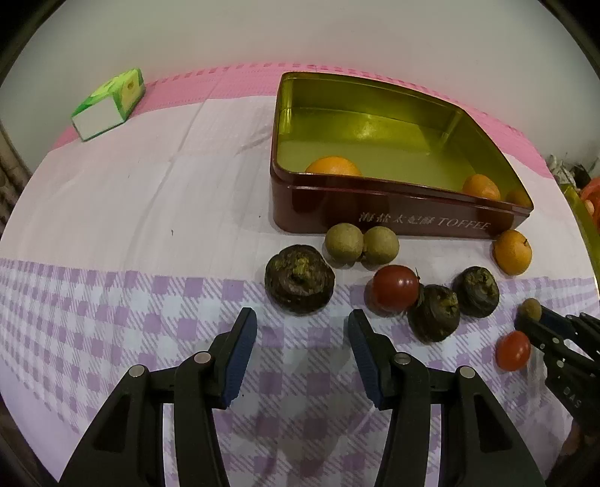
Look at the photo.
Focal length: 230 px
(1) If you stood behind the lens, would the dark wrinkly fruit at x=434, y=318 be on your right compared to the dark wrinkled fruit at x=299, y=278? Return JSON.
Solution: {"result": "yes"}
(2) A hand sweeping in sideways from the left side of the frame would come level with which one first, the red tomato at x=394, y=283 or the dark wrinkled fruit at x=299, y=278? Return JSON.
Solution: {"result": "the dark wrinkled fruit"}
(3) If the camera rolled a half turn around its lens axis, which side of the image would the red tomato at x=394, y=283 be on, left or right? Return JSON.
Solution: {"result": "left"}
